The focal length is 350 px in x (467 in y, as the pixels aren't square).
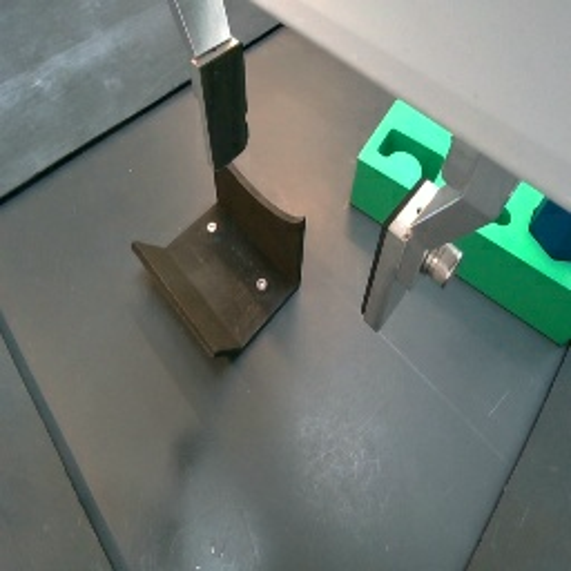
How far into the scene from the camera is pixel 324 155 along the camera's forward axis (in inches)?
16.96

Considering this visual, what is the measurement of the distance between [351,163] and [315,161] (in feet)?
0.143

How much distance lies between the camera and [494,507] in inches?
10.32

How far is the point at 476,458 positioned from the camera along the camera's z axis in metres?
0.277

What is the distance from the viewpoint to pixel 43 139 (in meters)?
0.406

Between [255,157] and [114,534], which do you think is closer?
[114,534]

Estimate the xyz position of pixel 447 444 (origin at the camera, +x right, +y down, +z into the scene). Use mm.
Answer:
(137, 98, 282)

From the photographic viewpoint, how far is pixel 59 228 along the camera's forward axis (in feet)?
1.236

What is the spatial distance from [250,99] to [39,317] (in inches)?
12.77

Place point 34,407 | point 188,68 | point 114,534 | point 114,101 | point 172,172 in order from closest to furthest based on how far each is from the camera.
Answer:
point 114,534 → point 34,407 → point 172,172 → point 114,101 → point 188,68

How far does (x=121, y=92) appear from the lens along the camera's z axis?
445 millimetres

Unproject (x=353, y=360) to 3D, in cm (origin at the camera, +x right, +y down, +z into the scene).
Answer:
(6.7, 5.1, 31.4)

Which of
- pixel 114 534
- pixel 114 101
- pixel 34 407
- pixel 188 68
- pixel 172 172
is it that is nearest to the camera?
pixel 114 534

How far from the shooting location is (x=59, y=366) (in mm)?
308

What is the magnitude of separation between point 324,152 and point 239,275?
0.175 meters

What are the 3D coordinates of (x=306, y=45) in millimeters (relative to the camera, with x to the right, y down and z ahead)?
(43, -280, 538)

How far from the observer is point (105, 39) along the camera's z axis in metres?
0.436

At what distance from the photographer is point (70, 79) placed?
418 millimetres

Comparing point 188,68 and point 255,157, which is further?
point 188,68

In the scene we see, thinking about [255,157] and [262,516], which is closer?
[262,516]

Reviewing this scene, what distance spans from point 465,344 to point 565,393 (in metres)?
0.078

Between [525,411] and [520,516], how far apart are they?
78mm

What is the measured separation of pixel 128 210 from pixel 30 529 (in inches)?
9.69
